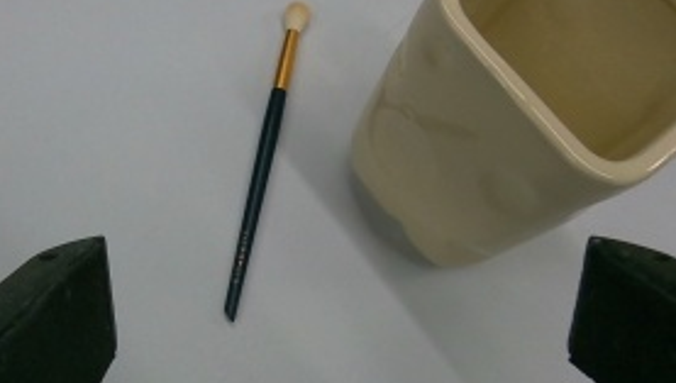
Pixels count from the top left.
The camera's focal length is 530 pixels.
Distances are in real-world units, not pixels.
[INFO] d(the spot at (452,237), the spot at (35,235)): 17 centimetres
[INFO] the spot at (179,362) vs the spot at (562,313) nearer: the spot at (179,362)
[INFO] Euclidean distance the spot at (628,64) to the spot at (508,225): 8 centimetres
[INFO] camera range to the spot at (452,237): 20 centimetres
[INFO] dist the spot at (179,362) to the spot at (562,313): 17 centimetres
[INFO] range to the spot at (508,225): 18 centimetres
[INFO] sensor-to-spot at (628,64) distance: 20 centimetres
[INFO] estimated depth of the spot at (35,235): 20 centimetres
